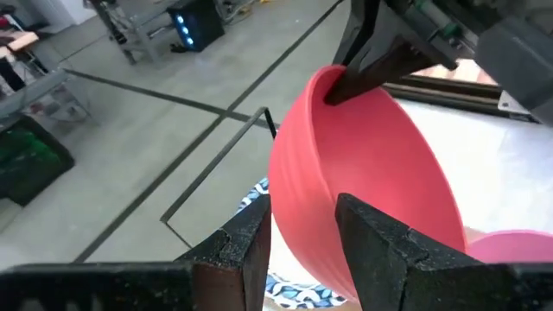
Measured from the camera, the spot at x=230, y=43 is 10.2ft away.
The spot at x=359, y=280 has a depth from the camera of 0.3ft.
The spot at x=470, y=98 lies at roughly 1.8ft from the camera.
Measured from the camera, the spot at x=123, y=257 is 5.0ft away.
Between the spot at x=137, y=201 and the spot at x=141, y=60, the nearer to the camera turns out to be the spot at x=137, y=201.
